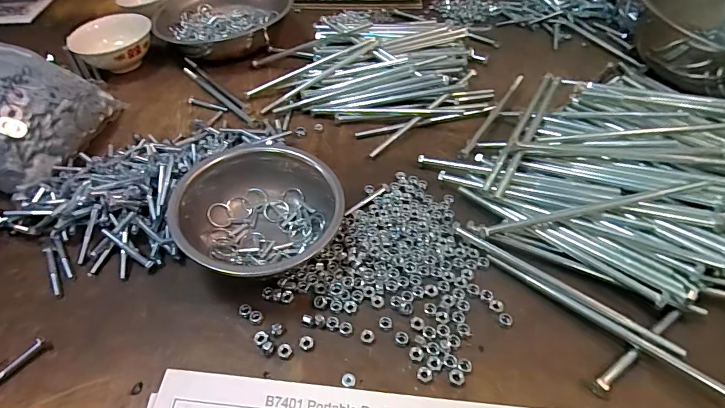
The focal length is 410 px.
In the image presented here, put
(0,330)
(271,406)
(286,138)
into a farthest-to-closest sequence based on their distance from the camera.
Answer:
(286,138) → (0,330) → (271,406)

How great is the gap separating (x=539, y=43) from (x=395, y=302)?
624mm

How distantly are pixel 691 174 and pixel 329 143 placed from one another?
42.4 cm

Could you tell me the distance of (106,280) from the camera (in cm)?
43.2

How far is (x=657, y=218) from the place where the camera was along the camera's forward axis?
0.456 meters

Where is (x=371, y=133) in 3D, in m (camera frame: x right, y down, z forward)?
(0.012, -0.105, 0.612)

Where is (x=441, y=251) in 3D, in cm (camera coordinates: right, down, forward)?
(8.5, 5.2, 45.8)

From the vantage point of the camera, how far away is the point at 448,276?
439 mm

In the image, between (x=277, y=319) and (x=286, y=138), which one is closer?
(x=277, y=319)

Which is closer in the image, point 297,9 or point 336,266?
point 336,266

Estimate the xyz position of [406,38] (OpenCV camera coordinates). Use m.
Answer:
(0.072, -0.283, 0.705)

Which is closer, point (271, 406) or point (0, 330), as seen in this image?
point (271, 406)

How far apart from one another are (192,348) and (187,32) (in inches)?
25.58

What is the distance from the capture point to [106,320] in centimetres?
40.4

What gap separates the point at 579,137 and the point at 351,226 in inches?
12.21

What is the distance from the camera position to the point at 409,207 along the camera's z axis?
0.504 m

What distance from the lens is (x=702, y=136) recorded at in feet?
1.708

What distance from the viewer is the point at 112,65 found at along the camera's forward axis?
28.60 inches

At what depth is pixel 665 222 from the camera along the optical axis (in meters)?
0.451

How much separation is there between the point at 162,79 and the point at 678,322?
2.654 feet

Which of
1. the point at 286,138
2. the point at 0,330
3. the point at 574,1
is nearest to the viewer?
the point at 0,330

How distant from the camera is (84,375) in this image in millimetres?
365

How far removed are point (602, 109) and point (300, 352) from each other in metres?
0.483
